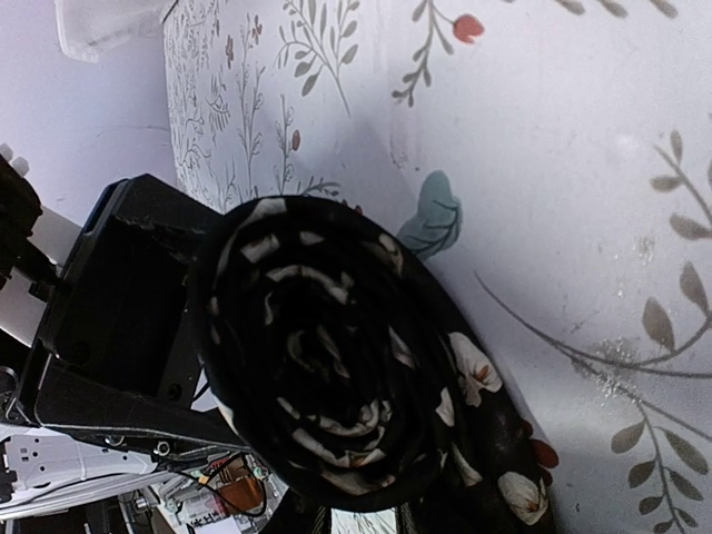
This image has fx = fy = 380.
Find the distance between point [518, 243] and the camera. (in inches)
Roughly 2.2 in from the viewpoint.
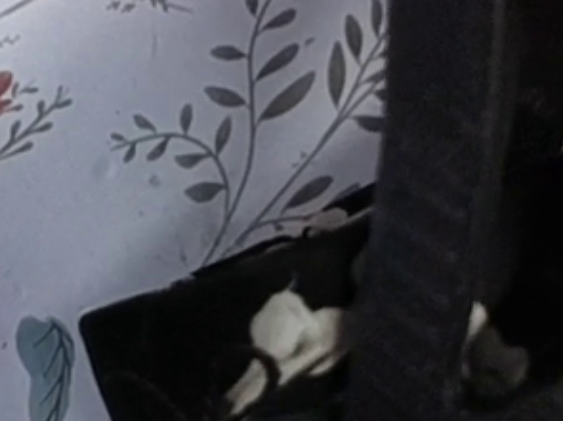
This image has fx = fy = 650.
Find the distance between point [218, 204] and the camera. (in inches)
Roughly 4.7 in from the viewpoint.
